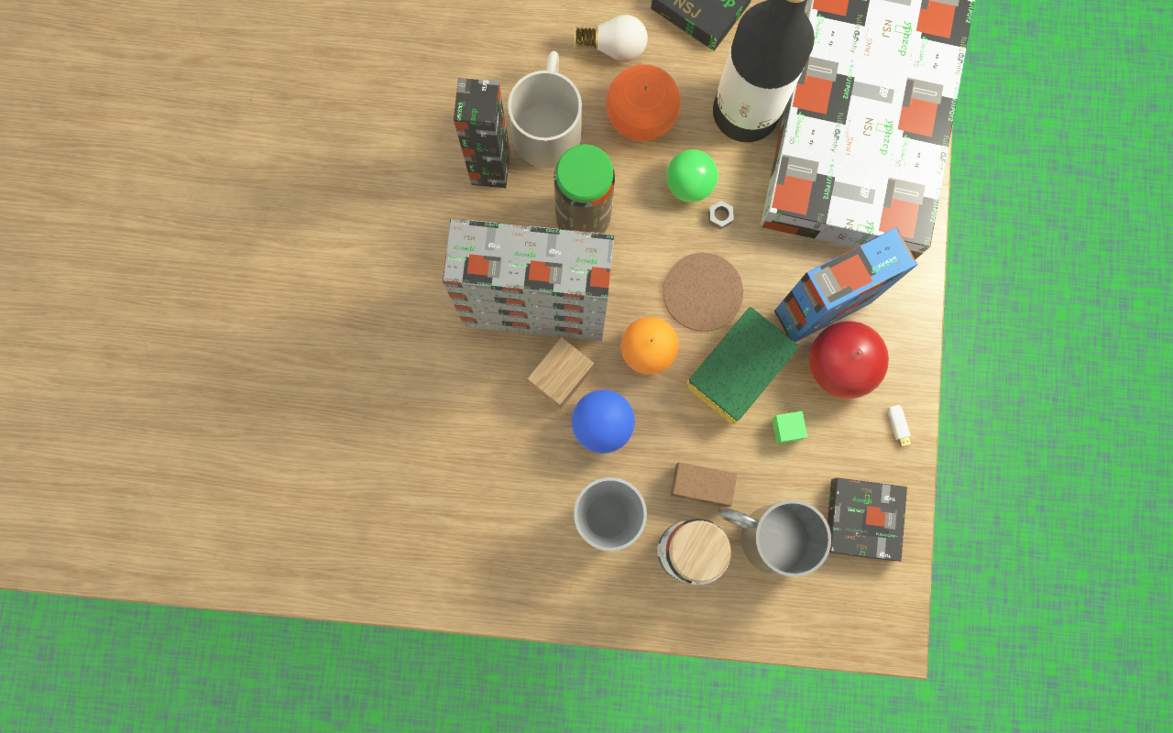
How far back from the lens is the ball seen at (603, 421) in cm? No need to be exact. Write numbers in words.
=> one hundred fifteen centimetres
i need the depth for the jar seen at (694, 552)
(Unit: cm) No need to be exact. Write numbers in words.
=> one hundred six centimetres
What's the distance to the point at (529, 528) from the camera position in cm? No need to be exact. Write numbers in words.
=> one hundred twenty centimetres
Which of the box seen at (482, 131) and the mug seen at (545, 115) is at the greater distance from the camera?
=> the mug
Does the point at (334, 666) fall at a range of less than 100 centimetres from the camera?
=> no
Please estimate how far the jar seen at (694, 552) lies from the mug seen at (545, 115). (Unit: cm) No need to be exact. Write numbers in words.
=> fifty-two centimetres
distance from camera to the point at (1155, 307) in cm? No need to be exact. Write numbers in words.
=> two hundred thirteen centimetres
